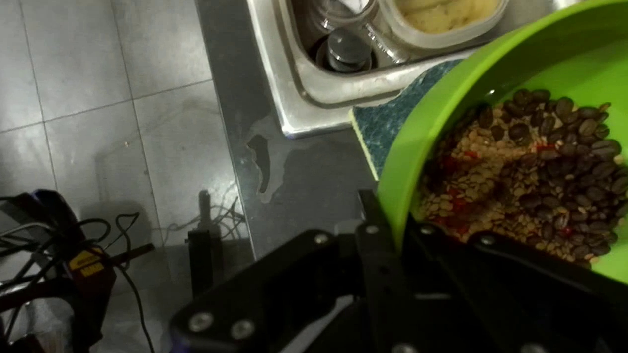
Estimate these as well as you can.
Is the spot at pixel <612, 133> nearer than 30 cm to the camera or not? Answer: Yes.
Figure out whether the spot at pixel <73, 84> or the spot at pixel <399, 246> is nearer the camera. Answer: The spot at pixel <399, 246>, I think.
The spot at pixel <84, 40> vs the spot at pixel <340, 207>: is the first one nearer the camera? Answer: No.
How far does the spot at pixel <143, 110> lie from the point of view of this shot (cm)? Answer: Around 117.7 cm.
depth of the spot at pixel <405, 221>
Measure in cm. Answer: Close to 13.1 cm.
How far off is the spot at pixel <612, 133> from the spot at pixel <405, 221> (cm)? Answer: Approximately 15.4 cm.
